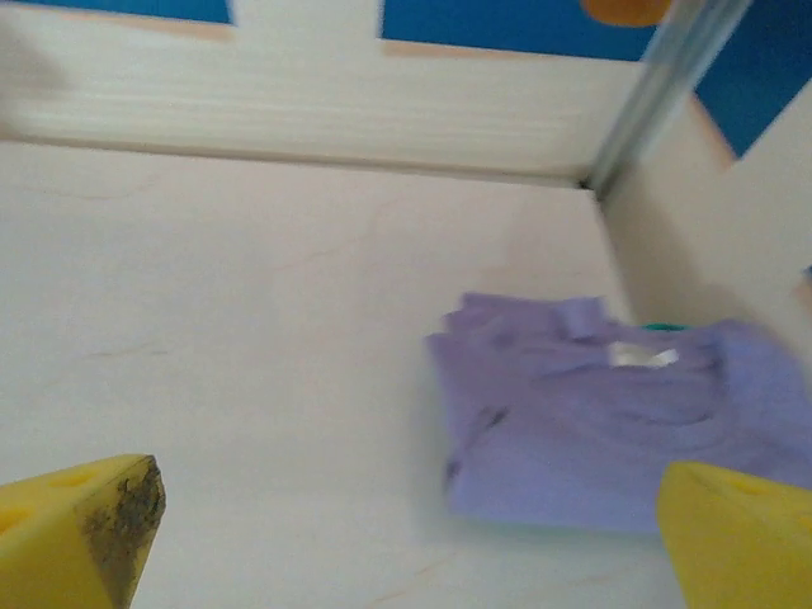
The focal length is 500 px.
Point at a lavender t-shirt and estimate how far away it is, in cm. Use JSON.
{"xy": [595, 424], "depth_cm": 30.1}
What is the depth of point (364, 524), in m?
0.333
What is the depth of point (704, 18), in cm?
41.9
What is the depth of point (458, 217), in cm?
50.3
